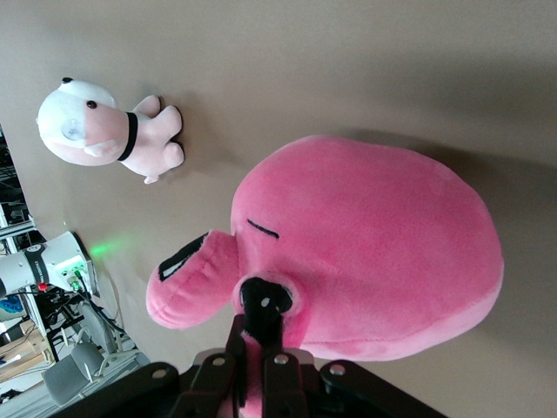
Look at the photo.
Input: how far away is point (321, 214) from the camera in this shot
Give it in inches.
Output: 6.5in
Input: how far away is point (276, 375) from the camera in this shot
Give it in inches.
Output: 4.2in
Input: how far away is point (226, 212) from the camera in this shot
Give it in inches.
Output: 20.0in
